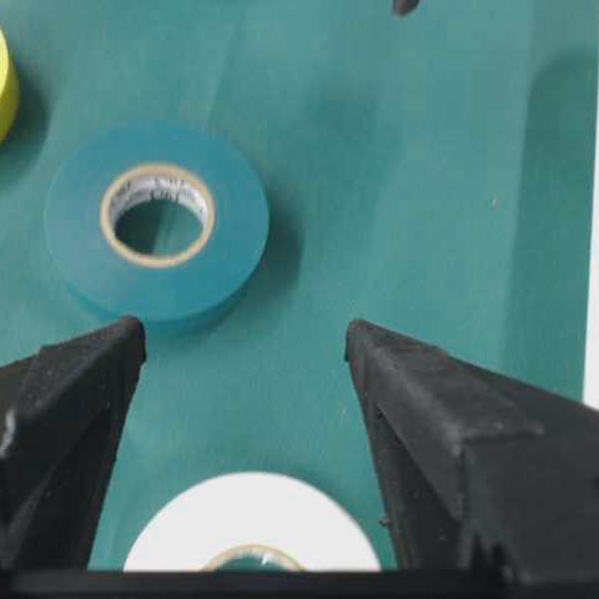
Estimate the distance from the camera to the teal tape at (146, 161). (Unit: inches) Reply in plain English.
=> It's 10.5in away.
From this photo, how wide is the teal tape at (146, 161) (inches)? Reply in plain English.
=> Probably around 2.8in.
